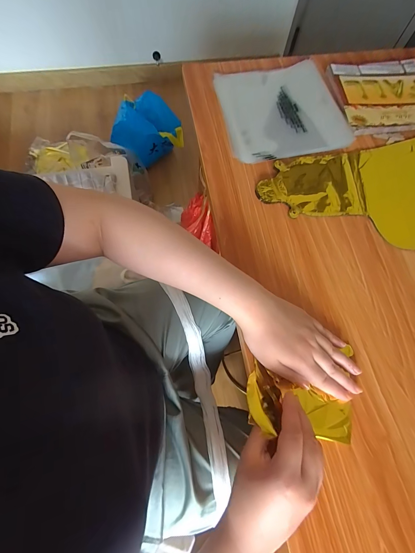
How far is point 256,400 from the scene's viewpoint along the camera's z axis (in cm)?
29.6

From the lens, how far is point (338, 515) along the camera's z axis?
0.916 feet

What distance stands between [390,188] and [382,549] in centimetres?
64.0

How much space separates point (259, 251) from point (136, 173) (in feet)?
3.240

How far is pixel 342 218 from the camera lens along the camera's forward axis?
397mm

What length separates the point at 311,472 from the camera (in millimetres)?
234

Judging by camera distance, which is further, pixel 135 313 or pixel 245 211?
pixel 135 313

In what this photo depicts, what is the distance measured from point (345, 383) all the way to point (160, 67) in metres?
1.804

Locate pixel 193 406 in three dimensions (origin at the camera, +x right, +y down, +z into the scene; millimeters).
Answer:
(-30, 277, 541)

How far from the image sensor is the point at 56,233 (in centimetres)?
26.9

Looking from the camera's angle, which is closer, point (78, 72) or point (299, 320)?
point (299, 320)

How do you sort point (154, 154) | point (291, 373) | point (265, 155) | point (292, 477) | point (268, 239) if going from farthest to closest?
point (154, 154) > point (265, 155) > point (268, 239) > point (291, 373) > point (292, 477)

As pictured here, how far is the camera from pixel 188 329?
1.821 ft

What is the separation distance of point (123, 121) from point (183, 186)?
0.742m

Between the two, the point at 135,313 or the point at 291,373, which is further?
the point at 135,313

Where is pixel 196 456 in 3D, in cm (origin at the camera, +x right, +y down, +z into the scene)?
(-2.0, 32.1, 45.3)

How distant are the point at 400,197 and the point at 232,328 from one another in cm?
50.2

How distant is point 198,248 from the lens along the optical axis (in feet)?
1.033

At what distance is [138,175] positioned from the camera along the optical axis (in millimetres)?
1179

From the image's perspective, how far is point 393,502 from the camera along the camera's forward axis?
284 mm

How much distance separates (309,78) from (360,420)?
547 millimetres

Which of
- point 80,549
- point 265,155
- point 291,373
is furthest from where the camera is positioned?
point 265,155

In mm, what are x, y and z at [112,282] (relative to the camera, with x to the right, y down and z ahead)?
(-246, 15, 665)
